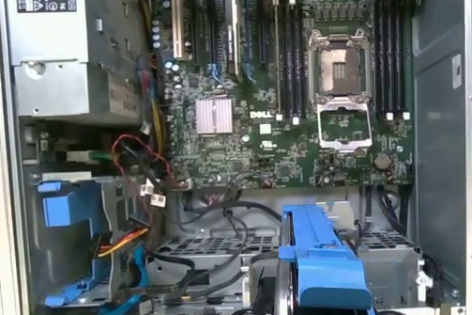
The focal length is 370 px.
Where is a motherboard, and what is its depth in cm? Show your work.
Location: (283, 57)
Edge pixels: (158, 73), (411, 65)
Apparent size = sqrt((411 - 158)^2 + (73 - 65)^2) = 253 px
Physical size: about 31.5 cm
Distance = focal length * physical size / apparent size = 370 * 31.5 / 253 = 46.1 cm
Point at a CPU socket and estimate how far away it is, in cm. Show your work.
Location: (338, 56)
Edge pixels: (338, 35), (341, 152)
Apparent size = sqrt((341 - 338)^2 + (152 - 35)^2) = 117 px
Physical size: about 14.7 cm
Distance = focal length * physical size / apparent size = 370 * 14.7 / 117 = 46.5 cm
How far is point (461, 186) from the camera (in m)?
0.333
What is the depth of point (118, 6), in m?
0.376
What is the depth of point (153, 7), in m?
0.446
